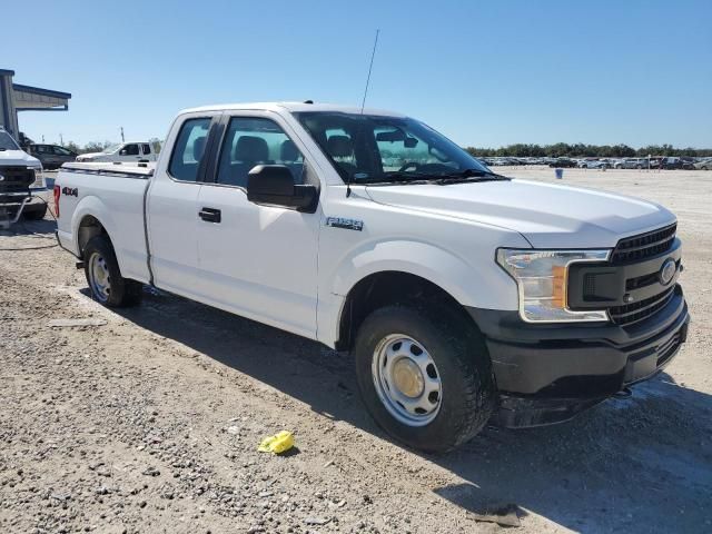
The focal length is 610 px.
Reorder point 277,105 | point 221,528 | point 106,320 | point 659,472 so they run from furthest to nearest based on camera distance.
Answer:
point 106,320 > point 277,105 > point 659,472 > point 221,528

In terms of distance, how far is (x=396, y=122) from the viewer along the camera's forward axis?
480 centimetres

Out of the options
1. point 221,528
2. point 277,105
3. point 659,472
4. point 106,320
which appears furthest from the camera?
point 106,320

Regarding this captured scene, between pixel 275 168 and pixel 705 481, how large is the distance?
2961 millimetres

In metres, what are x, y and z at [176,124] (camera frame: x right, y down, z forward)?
(-1.56, -1.24, 5.33)

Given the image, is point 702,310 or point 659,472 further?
point 702,310

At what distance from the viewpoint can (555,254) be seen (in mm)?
2951

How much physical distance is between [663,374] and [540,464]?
1.89 m

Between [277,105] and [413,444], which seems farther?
[277,105]

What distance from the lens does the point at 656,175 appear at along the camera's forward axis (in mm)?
42594

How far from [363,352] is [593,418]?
1604mm

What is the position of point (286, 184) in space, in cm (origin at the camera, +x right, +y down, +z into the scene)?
(-43, -51, 375)

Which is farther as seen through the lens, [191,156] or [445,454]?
[191,156]

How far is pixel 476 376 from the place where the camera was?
10.4ft

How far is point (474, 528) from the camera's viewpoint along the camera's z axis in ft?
9.30

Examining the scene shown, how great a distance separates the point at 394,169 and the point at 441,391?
1648mm

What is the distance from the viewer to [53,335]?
547 centimetres

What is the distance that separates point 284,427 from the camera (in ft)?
12.4

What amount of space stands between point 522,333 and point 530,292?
20 cm

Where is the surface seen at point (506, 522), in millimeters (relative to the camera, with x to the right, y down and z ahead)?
(710, 1203, 2889)

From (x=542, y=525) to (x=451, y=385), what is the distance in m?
0.78

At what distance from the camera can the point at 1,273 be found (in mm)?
7969

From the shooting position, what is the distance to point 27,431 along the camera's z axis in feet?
12.0
